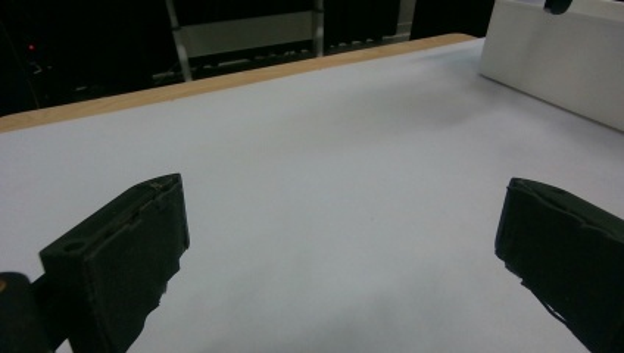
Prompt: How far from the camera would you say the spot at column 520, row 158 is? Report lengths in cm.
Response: 28.6 centimeters

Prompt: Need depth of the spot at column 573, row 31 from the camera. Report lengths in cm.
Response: 32.2 centimeters

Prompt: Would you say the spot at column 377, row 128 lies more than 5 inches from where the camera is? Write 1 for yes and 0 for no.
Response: 1

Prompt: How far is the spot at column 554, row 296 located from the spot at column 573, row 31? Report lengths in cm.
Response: 36.7 centimeters

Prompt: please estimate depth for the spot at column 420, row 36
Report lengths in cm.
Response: 147.6 centimeters

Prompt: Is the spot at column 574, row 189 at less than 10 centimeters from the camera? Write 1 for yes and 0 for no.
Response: 0

